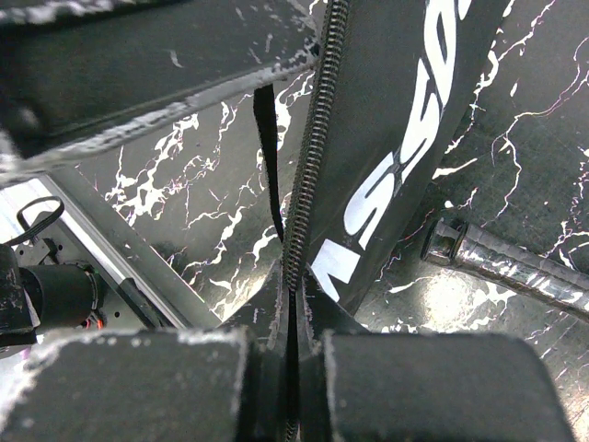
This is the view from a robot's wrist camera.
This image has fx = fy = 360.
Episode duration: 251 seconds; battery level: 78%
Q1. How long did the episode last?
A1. 251 seconds

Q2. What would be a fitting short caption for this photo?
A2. Black zippered bag on a marbled surface

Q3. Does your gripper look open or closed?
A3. It looks closed or nearly closed, with the two dark fingers close together.

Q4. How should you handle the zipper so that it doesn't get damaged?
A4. Pull gently along its track

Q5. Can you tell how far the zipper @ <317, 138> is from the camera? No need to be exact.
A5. 115 mm.

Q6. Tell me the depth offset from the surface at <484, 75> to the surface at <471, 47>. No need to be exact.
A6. -40 mm.

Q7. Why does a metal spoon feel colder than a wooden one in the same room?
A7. Metal conducts heat away from your skin faster than wood does.

